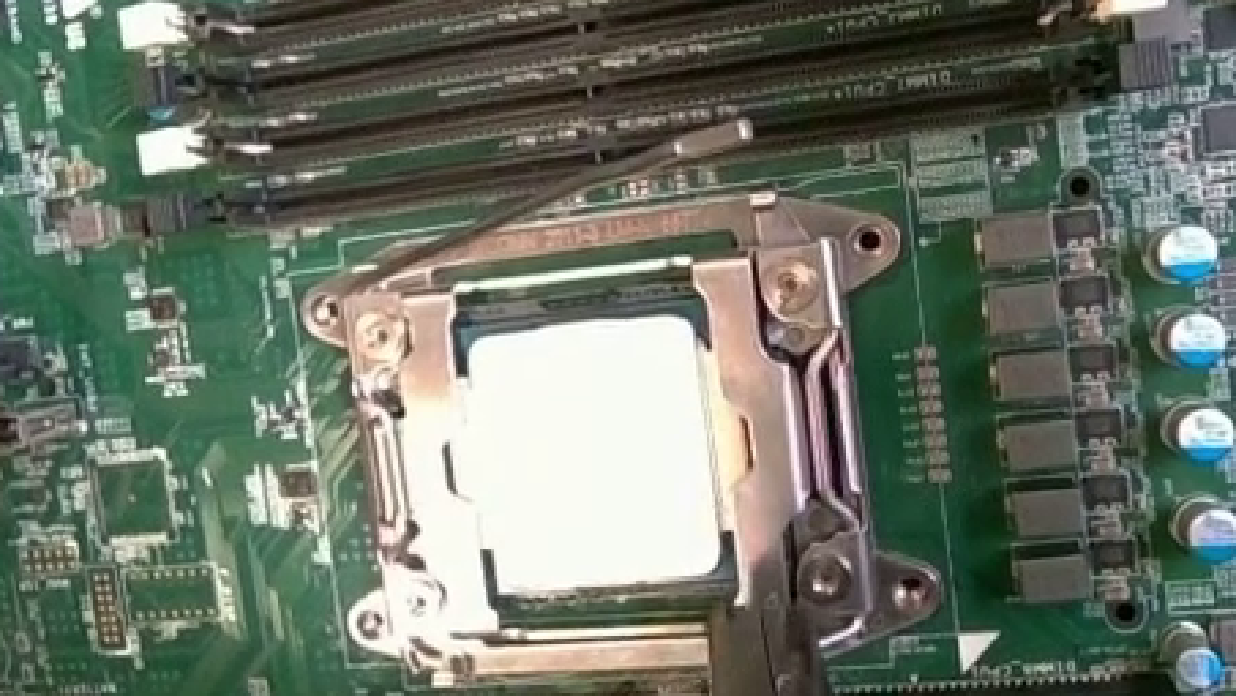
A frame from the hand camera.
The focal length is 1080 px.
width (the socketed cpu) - 4.3cm
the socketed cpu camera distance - 17.1cm
